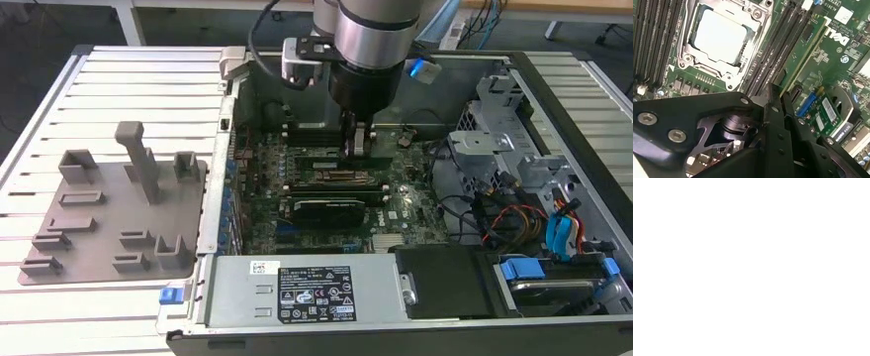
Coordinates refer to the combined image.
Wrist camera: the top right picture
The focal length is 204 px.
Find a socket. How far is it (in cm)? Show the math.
Pixel: (721, 36)
Edges: (681, 28), (760, 46)
Span in the image = sqrt((760 - 681)^2 + (46 - 28)^2) = 81 px
Physical span: about 7.9 cm
Depth = focal length * physical span / span in the image = 204 * 7.9 / 81 = 19.9 cm
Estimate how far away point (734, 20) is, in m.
0.187
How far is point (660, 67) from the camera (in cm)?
21.7
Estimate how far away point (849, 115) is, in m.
0.160
